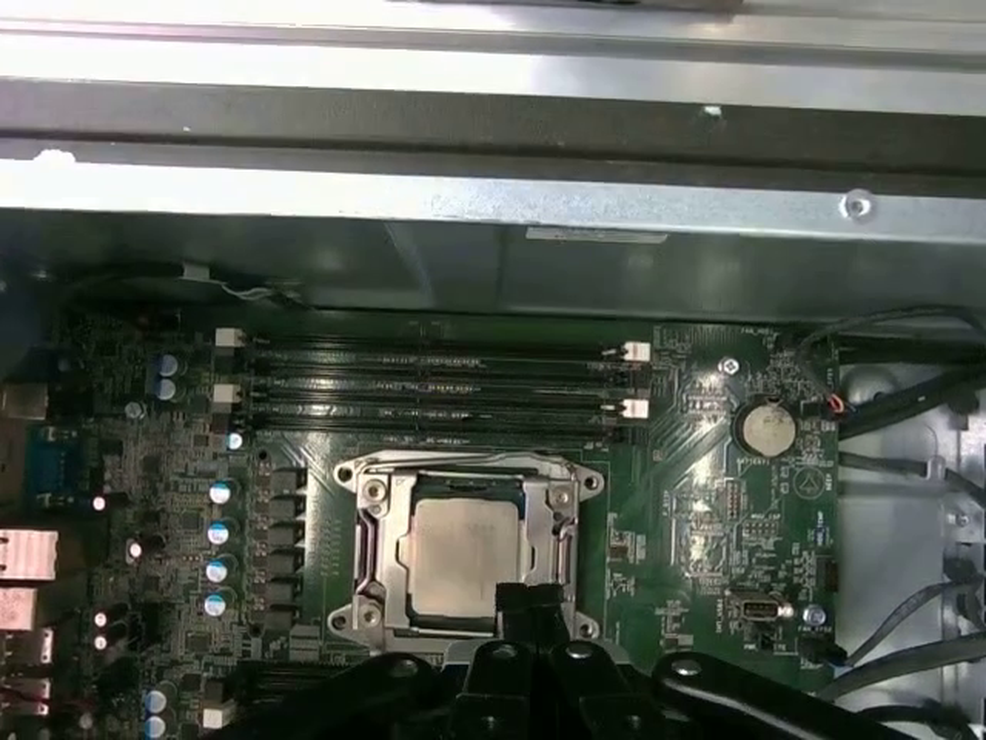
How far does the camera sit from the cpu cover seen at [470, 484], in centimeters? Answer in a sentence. The cpu cover seen at [470, 484] lies at roughly 23.1 cm from the camera.
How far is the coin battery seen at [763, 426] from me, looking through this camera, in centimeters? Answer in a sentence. Along the camera's viewing axis, the coin battery seen at [763, 426] is 23.0 cm out.
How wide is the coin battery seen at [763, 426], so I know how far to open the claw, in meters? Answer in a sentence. To grasp the coin battery seen at [763, 426], the gripper must open about 0.023 m.
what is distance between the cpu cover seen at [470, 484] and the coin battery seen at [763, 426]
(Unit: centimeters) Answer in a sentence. The estimated distance from the coin battery seen at [763, 426] to the cpu cover seen at [470, 484] is 11.3 cm.
